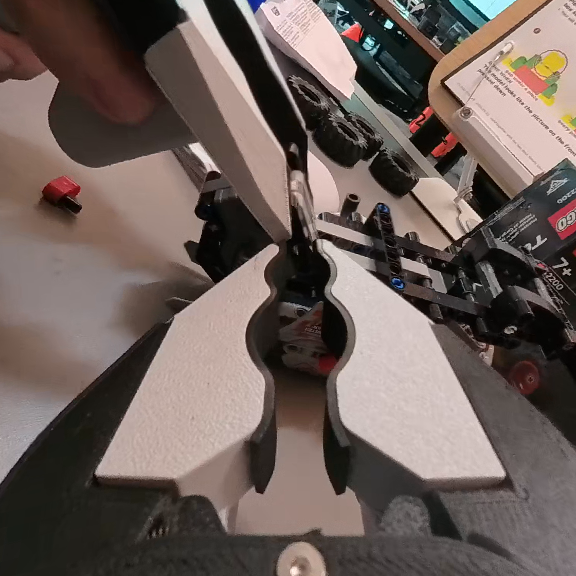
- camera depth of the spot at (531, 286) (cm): 18.6
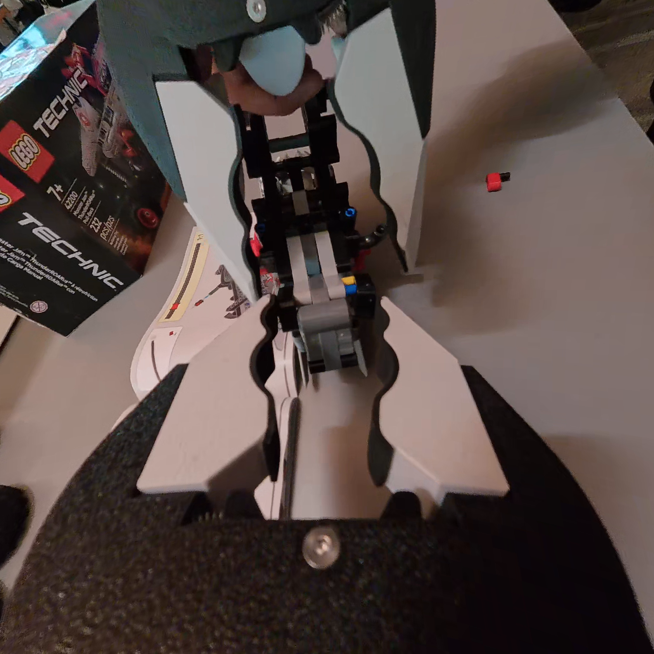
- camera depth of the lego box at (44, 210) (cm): 23.4
